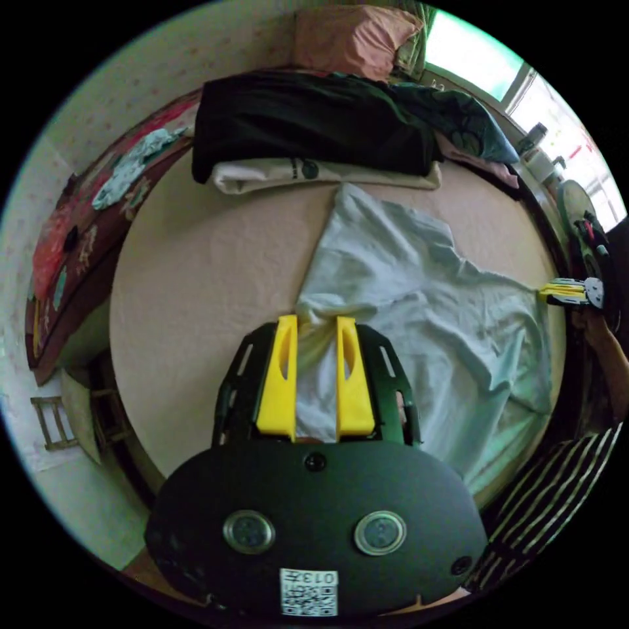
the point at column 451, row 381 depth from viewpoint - 16.5 cm.
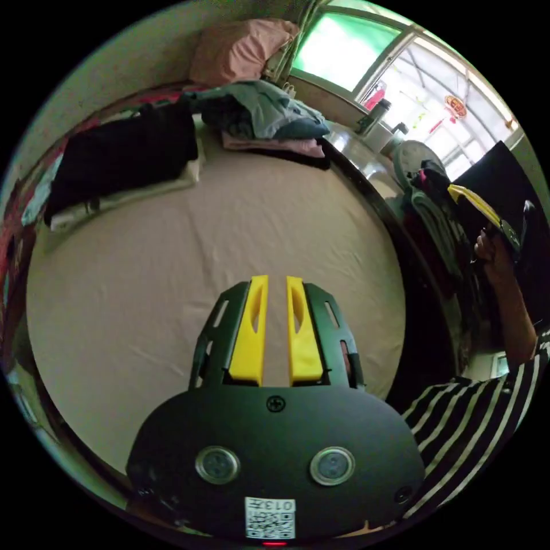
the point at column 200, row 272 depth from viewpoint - 21.2 cm.
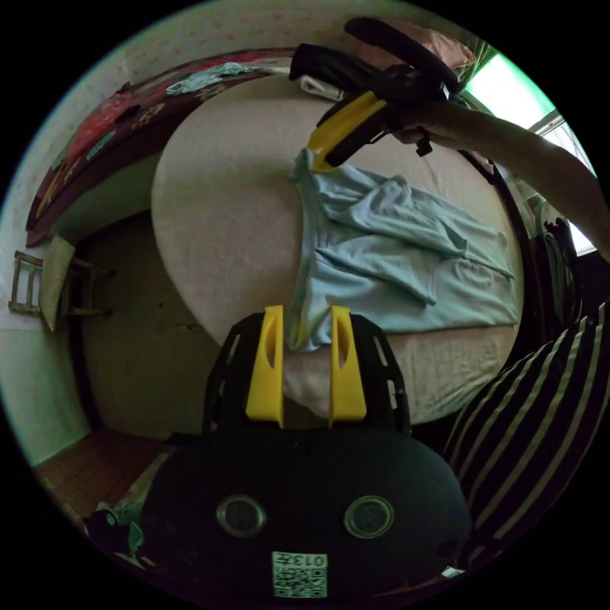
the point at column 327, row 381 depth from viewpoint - 17.2 cm.
